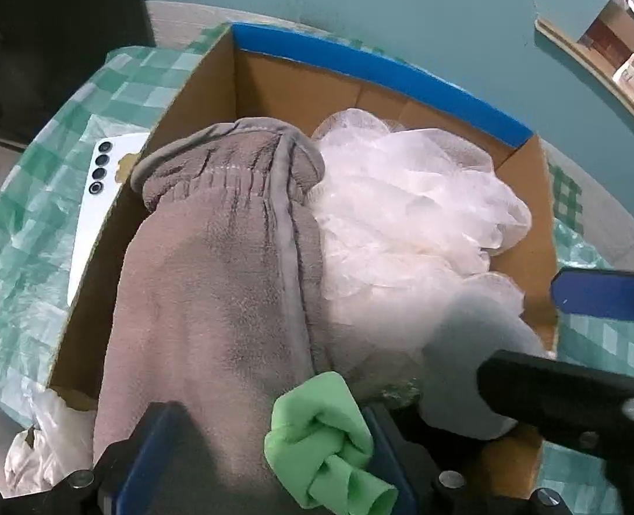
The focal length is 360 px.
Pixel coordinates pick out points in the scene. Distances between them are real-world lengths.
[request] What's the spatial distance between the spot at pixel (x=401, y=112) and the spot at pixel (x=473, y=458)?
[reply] Estimated: 23 cm.
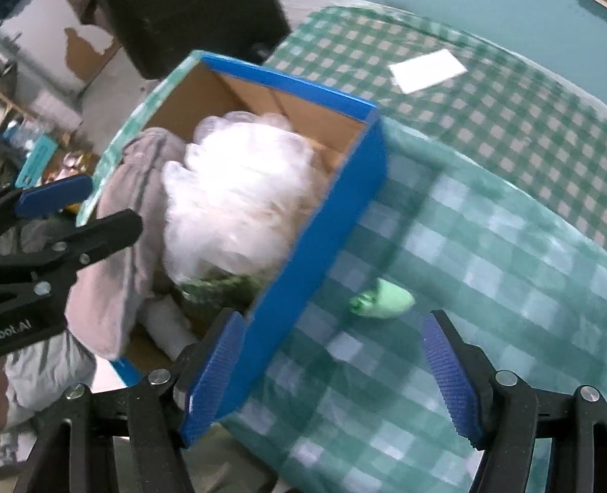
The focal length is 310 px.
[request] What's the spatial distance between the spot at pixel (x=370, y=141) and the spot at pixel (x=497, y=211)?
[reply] Estimated: 16 cm.
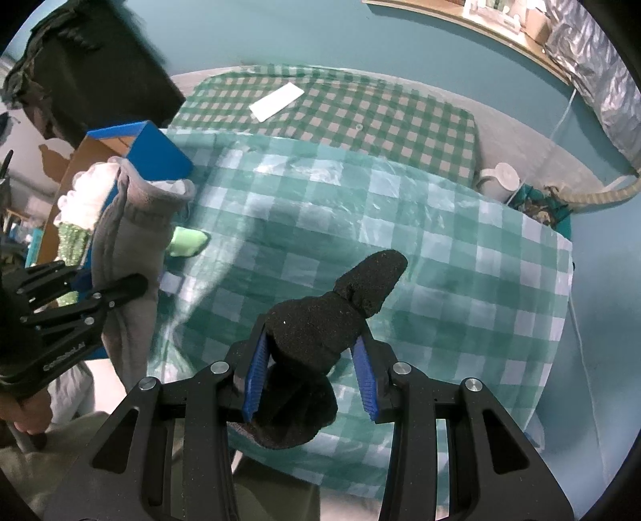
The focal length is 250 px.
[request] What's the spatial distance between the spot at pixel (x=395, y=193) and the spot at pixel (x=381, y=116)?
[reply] Estimated: 56 cm.
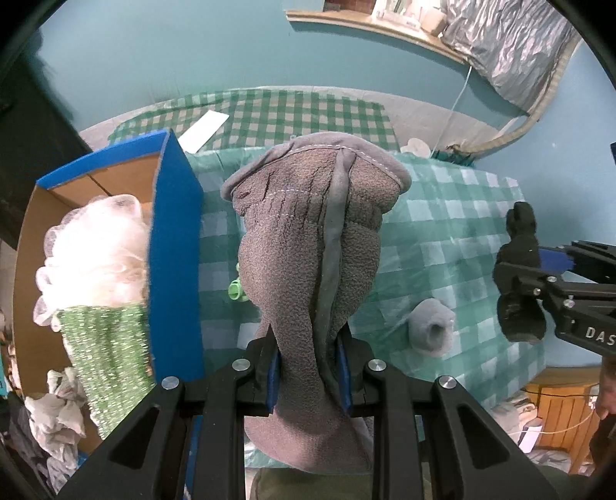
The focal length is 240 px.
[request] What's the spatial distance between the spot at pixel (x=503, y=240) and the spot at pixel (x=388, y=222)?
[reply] Estimated: 22 cm.
